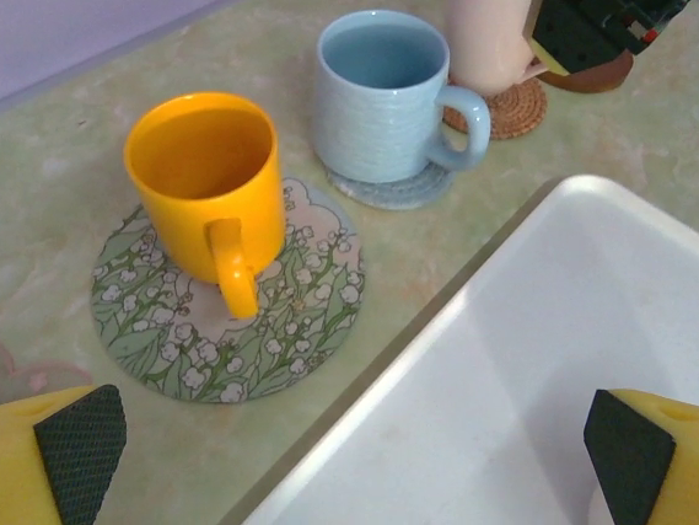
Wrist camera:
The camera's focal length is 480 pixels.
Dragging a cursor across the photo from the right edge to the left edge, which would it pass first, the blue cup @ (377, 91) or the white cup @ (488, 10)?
the white cup
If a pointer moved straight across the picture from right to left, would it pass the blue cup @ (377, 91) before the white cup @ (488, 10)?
no
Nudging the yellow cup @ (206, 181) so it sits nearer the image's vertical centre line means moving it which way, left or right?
right
